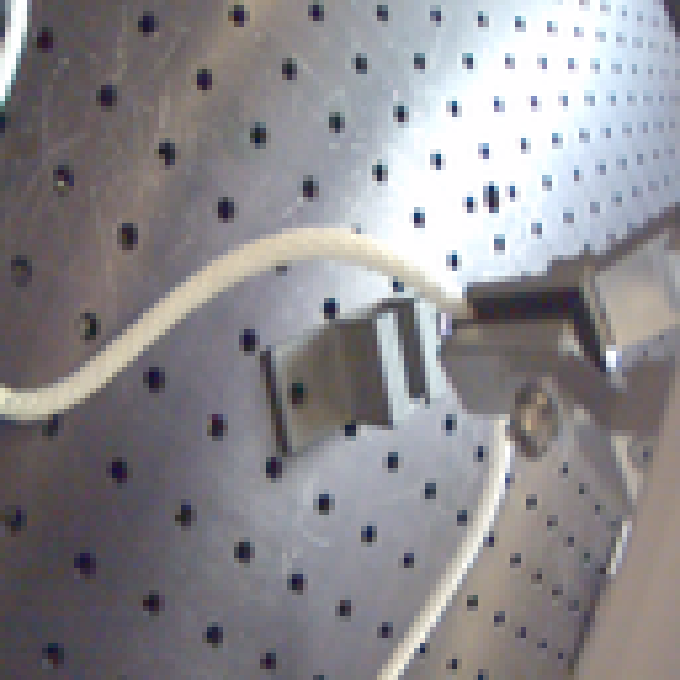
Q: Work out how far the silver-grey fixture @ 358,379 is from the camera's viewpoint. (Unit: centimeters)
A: 19.6 cm
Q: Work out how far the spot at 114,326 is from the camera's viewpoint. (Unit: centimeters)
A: 15.8 cm
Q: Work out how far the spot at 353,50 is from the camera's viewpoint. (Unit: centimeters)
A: 21.1 cm
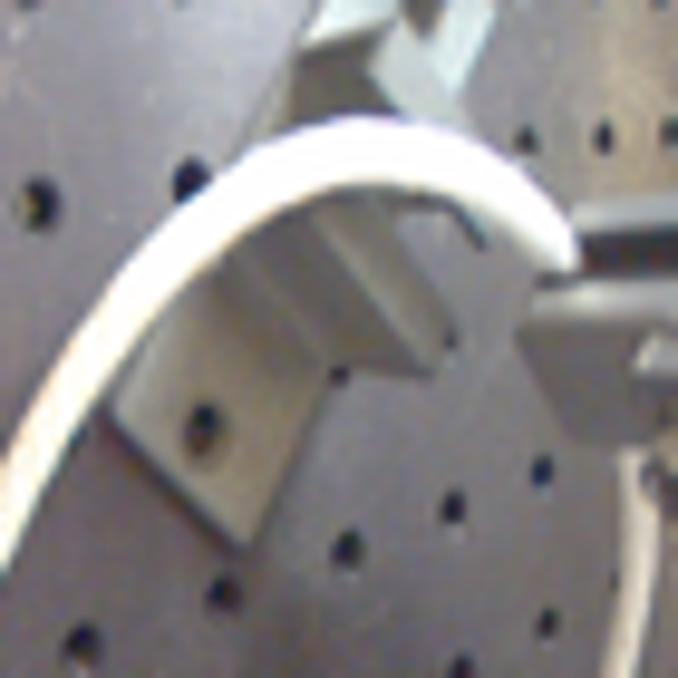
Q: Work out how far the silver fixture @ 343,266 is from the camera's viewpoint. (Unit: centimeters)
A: 13.4 cm
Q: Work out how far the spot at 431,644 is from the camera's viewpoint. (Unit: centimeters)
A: 18.2 cm
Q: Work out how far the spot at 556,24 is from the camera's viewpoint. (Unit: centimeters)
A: 19.7 cm
